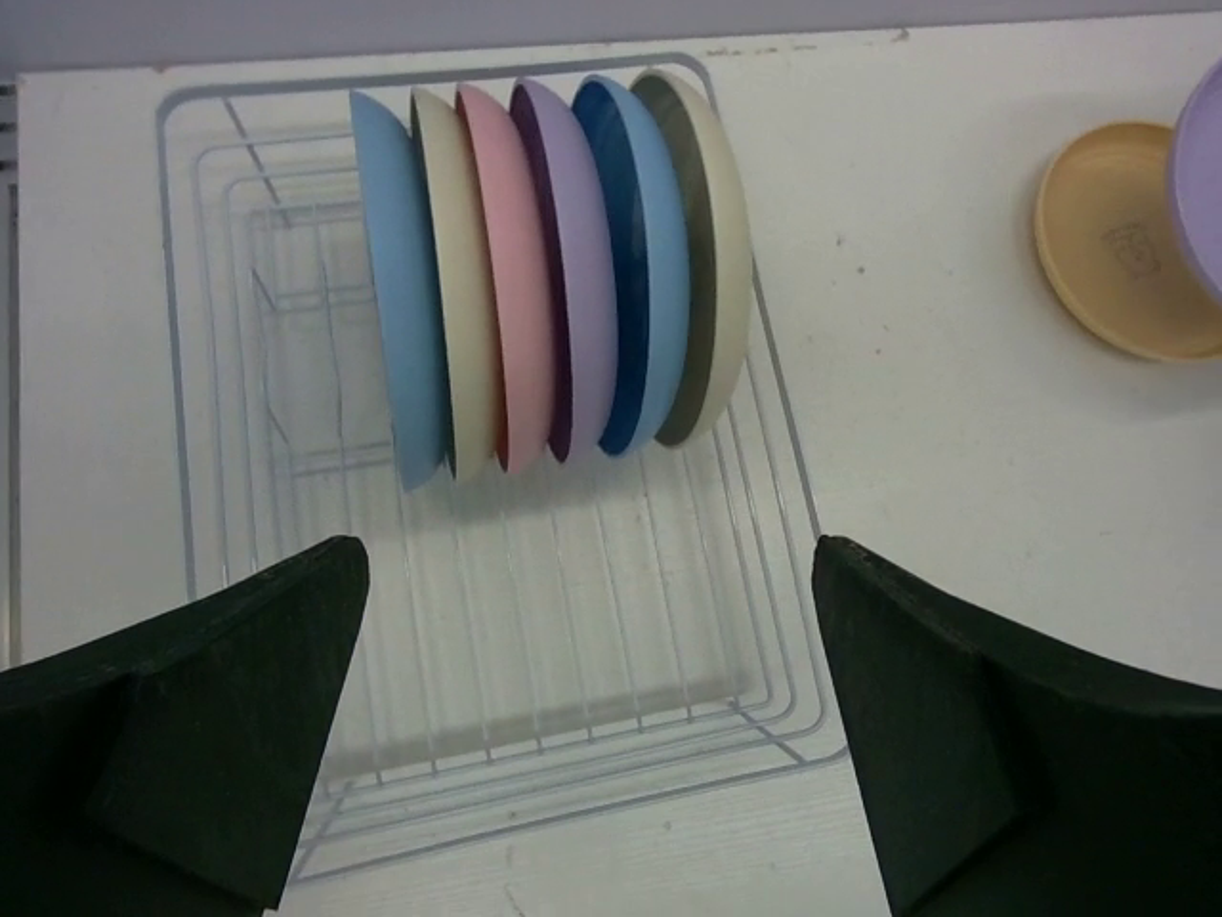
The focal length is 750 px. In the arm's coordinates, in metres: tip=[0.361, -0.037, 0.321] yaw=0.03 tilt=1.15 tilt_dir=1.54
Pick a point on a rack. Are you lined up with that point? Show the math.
Rack: at (592, 639)
Spot straight below the gripper: (538, 630)
Gap right in the picture ≈ 0.034 m
Gap up in the picture ≈ -0.005 m
Picture right, in the arm's axes = (cos(yaw), sin(yaw)) = (cos(0.03), sin(0.03)) = (1.000, 0.030)
Picture up, in the arm's axes = (-sin(yaw), cos(yaw)) = (-0.030, 1.000)
Move = gap right · picture right + gap up · picture up = 0.034 · (1.000, 0.030) + (-0.005) · (-0.030, 1.000) = (0.034, -0.004) m
Target = tip + move = (0.361, -0.037) + (0.034, -0.004) = (0.395, -0.041) m
Length of the move = √(0.034² + (-0.004)²) = 0.034 m
Lined up (within 0.02 m)? 0.034 ≥ 0.02, so no
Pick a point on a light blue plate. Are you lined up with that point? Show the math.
Light blue plate: at (396, 220)
Spot straight below the gripper: (538, 630)
Gap right in the picture ≈ -0.066 m
Gap up in the picture ≈ 0.151 m
Picture right, in the arm's axes = (cos(yaw), sin(yaw)) = (cos(0.03), sin(0.03)) = (1.000, 0.030)
Picture up, in the arm's axes = (-sin(yaw), cos(yaw)) = (-0.030, 1.000)
Move = gap right · picture right + gap up · picture up = -0.066 · (1.000, 0.030) + 0.151 · (-0.030, 1.000) = (-0.071, 0.149) m
Target = tip + move = (0.361, -0.037) + (-0.071, 0.149) = (0.290, 0.112) m
Length of the move = √((-0.071)² + 0.149²) = 0.165 m
Lined up (within 0.02 m)? 0.165 ≥ 0.02, so no
